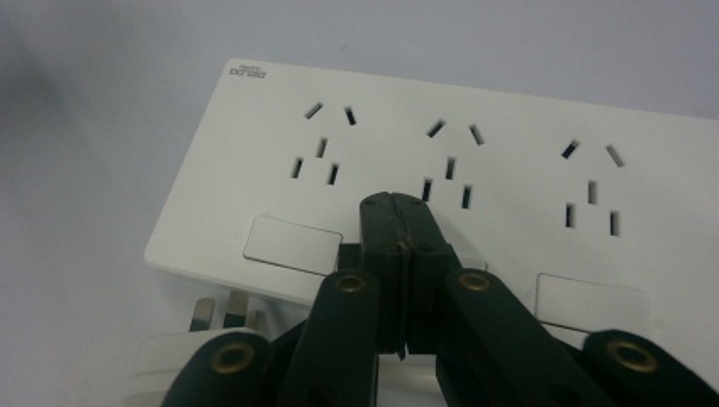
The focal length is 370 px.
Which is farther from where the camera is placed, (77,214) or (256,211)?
(77,214)

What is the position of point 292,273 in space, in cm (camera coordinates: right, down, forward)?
(-2.0, 2.2, 11.3)

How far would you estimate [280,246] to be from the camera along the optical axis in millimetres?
116

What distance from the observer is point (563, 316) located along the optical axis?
101 mm

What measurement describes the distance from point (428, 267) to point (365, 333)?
2.1 cm

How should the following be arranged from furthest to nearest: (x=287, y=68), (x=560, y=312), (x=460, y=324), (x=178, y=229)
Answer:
(x=287, y=68) > (x=178, y=229) > (x=560, y=312) > (x=460, y=324)

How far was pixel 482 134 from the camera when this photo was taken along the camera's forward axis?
0.408ft

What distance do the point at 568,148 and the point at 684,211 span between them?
0.120 feet

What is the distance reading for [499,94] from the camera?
129 millimetres

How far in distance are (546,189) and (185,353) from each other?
0.380ft

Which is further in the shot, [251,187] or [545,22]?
[545,22]

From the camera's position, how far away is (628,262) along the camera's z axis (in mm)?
105

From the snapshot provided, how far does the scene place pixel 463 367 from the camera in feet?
0.20

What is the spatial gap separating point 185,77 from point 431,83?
0.12m

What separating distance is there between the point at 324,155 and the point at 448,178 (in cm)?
4.2

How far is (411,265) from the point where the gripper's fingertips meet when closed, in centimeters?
3.9

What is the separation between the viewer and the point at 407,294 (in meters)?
0.07

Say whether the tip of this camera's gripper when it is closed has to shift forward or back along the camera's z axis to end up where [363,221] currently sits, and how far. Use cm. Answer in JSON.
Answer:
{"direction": "back", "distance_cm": 2.7}

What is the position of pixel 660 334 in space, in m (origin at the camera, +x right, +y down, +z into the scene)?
(0.080, 0.035, 0.098)

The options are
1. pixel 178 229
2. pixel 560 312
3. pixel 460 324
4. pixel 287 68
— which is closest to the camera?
pixel 460 324

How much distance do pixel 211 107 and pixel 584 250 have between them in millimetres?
135

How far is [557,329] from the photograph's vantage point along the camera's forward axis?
0.10 meters

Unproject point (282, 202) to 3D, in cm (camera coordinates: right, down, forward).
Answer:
(-2.5, 0.0, 12.2)

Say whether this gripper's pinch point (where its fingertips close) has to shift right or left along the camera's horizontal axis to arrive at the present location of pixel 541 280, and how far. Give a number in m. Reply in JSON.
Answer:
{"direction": "right", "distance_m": 0.044}

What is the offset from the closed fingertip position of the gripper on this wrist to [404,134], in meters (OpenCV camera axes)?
(0.007, -0.030, 0.015)

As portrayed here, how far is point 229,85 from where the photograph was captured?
14.2cm
